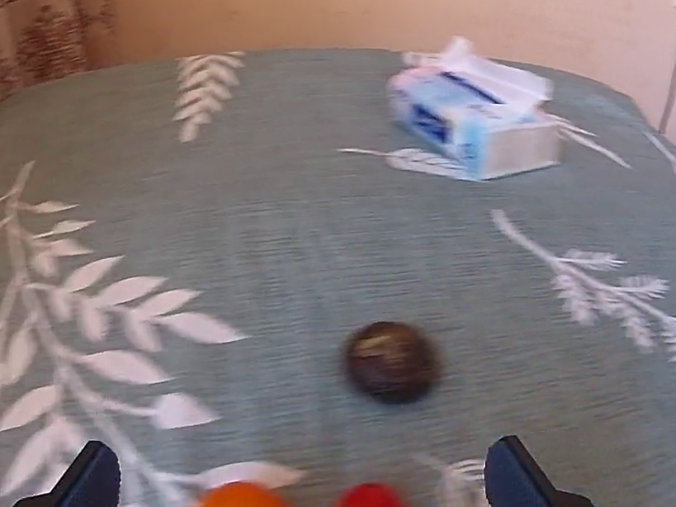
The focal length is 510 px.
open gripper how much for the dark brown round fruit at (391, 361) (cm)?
4.1
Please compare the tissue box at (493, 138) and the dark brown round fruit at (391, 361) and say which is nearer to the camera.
dark brown round fruit
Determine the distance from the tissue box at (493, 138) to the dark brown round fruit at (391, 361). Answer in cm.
21.5
